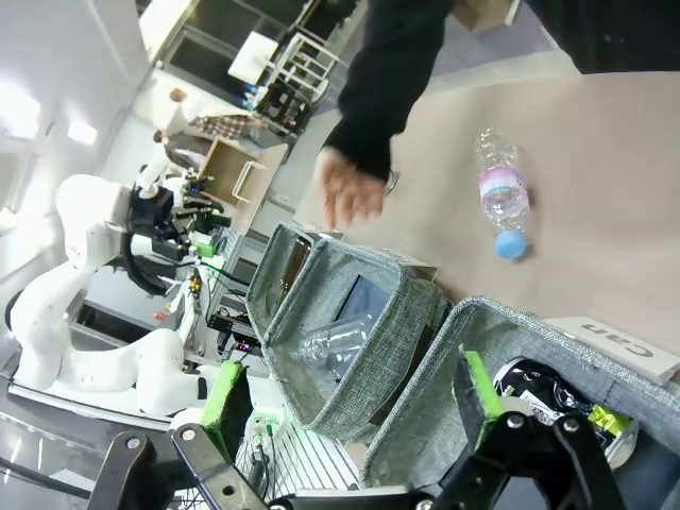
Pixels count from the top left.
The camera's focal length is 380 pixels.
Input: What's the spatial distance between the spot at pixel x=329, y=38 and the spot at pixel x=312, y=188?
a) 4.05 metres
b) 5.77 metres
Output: b
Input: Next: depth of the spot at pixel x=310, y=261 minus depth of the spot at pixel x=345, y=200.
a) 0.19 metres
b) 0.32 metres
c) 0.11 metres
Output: a
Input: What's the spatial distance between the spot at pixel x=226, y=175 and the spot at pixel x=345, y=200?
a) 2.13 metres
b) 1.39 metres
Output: a
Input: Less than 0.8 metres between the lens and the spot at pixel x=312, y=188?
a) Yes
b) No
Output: b
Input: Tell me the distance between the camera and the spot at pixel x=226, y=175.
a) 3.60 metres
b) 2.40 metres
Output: b
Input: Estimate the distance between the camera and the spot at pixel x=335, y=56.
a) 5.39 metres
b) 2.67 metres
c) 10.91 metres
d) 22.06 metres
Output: a
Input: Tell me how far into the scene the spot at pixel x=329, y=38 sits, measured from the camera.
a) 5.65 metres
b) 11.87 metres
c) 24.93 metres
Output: a
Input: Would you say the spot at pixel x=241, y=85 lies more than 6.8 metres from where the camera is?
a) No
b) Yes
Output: a
